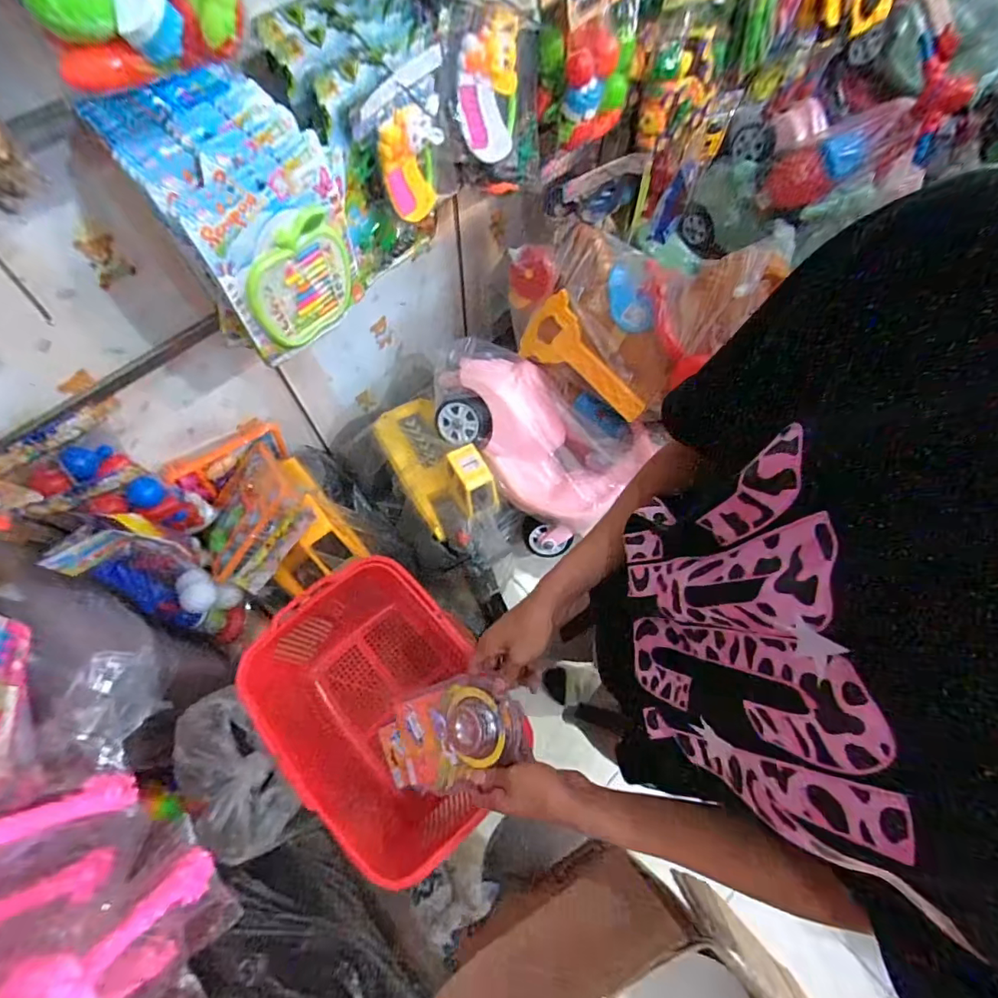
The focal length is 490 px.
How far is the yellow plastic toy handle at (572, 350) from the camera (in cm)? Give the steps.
Edges: (546, 299), (634, 422)
True span: about 42.1 cm
Span in the image = sqrt((634 - 546)^2 + (422 - 299)^2) = 151 px
Distance = focal length * true span / span in the image = 490 * 42.1 / 151 = 136.6 cm
